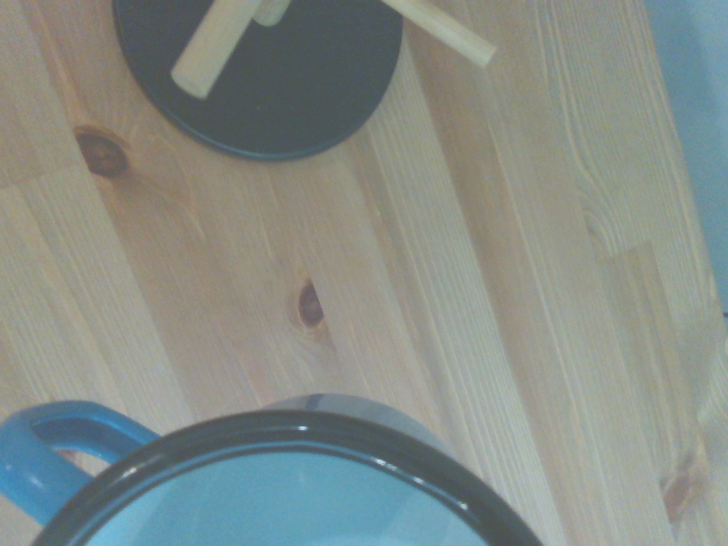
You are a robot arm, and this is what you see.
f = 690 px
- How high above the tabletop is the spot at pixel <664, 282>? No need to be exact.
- 0 cm
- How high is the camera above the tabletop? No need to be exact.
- 40 cm
